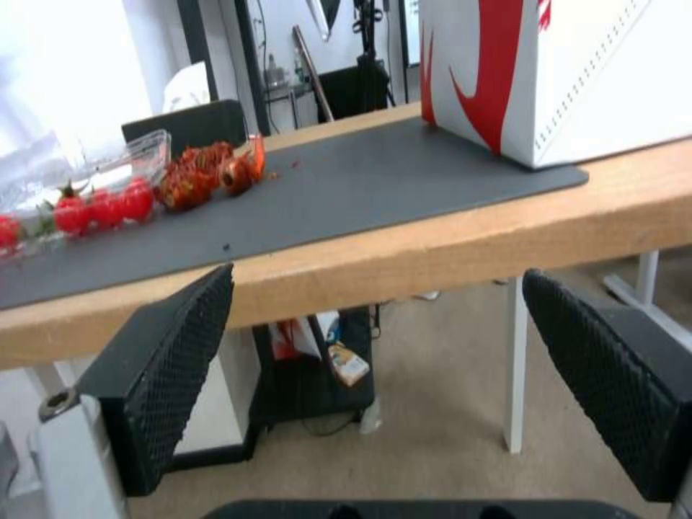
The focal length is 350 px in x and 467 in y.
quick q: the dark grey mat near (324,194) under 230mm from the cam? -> nope
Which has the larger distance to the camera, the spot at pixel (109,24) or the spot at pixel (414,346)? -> the spot at pixel (414,346)
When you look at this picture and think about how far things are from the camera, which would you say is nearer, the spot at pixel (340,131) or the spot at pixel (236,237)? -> the spot at pixel (236,237)
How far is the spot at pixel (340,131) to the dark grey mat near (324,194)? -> around 354mm
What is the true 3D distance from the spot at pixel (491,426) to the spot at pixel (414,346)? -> around 417mm
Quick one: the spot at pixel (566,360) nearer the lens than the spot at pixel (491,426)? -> yep
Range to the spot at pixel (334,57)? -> around 2628mm
